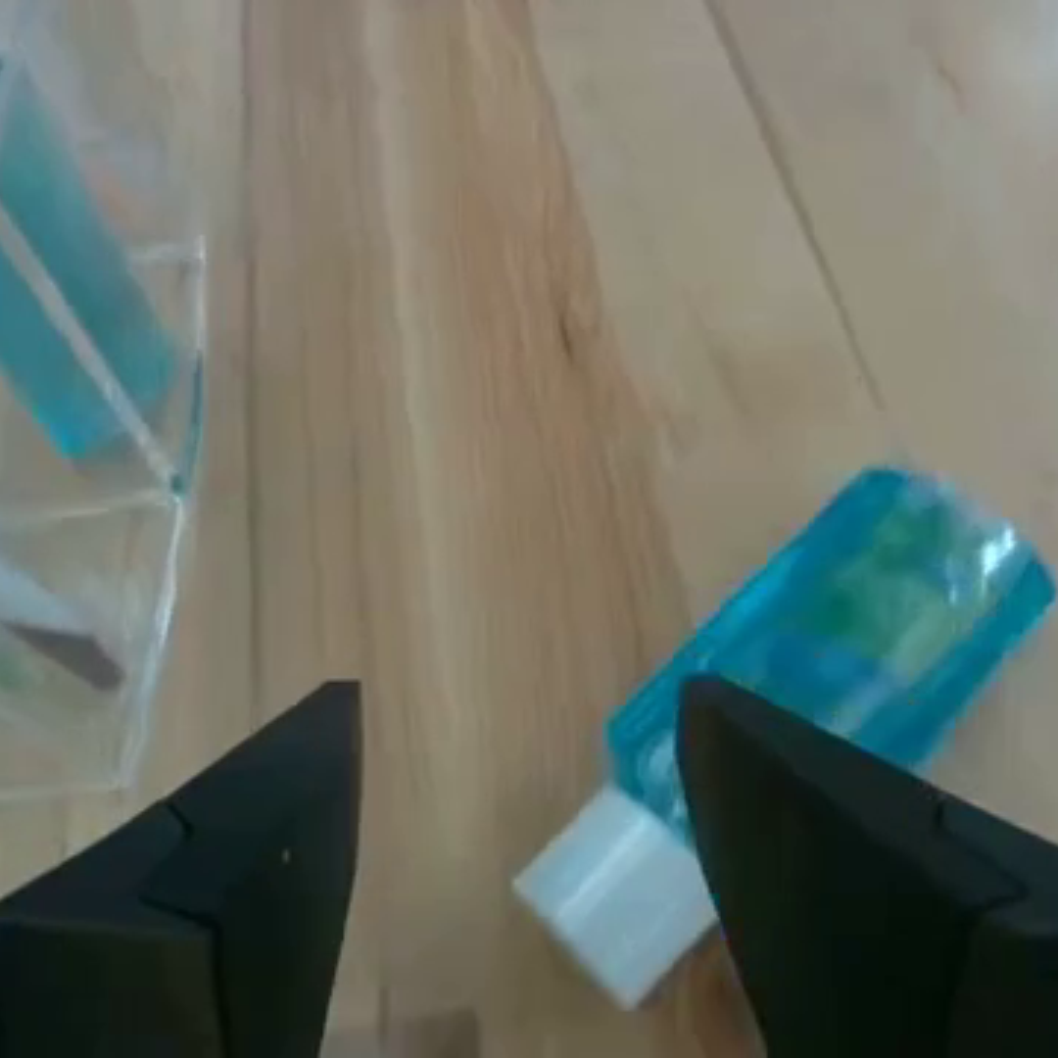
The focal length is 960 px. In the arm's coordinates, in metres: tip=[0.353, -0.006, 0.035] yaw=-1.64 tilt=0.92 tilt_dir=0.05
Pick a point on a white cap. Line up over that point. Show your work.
White cap: at (612, 900)
Going straight down, the gripper lands at: (559, 816)
Gap right in the image ≈ 0.007 m
Gap up in the image ≈ -0.017 m
Image right, in the arm's axes = (cos(yaw), sin(yaw)) = (cos(-1.64), sin(-1.64)) = (-0.069, -0.998)
Image up, in the arm's axes = (-sin(yaw), cos(yaw)) = (0.998, -0.069)
Move = gap right × image right + gap up × image up = 0.007 × (-0.069, -0.998) + (-0.017) × (0.998, -0.069) = (-0.017, -0.006) m
New position = tip + move = (0.353, -0.006) + (-0.017, -0.006) = (0.336, -0.012) m
Distance to move = √((-0.017)² + (-0.006)²) = 0.018 m
Lined up to begin with (within 0.02 m)? 0.018 < 0.02, so yes
